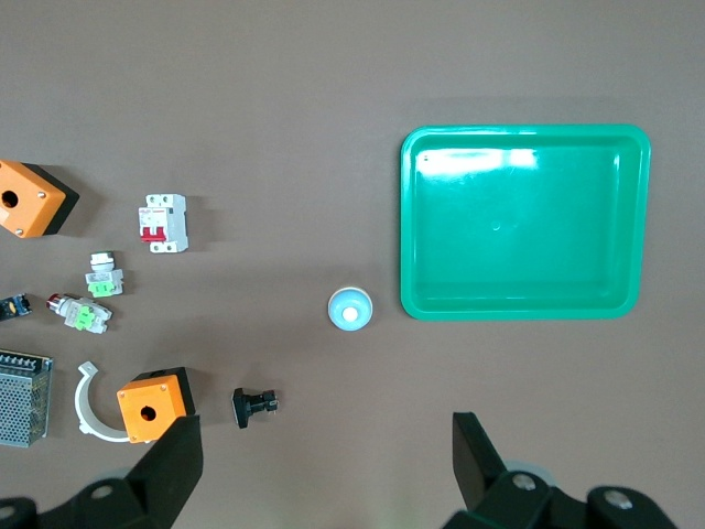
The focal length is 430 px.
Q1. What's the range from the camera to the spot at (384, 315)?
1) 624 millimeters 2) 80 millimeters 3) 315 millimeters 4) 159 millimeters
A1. 1)

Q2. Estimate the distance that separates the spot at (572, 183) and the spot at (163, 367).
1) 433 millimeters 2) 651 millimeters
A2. 2)

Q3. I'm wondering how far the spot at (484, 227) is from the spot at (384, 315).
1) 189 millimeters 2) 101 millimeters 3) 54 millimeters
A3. 1)

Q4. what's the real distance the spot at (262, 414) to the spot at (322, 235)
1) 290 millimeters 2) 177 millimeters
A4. 1)

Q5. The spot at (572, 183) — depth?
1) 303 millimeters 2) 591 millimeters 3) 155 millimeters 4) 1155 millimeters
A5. 2)

